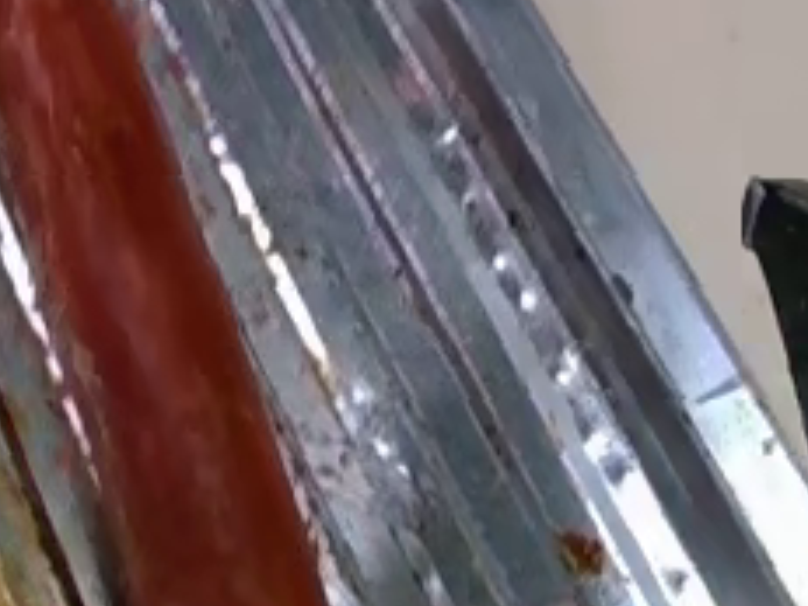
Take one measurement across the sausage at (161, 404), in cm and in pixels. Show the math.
True span ≈ 1.7 cm
Edges: (88, 426), (256, 376)
Span in the image = √((256 − 88)² + (426 − 376)²) = 175 px
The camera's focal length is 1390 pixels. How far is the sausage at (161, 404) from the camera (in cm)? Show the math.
Distance from the camera = focal length × true span / span in the image = 1390 × 1.7 / 175 = 13.5 cm
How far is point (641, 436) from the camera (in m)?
0.145
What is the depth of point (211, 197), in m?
0.149
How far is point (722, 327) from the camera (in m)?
0.148
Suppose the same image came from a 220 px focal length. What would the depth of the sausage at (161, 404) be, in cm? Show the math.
Distance from the camera = focal length × true span / span in the image = 220 × 1.7 / 175 = 2.1 cm
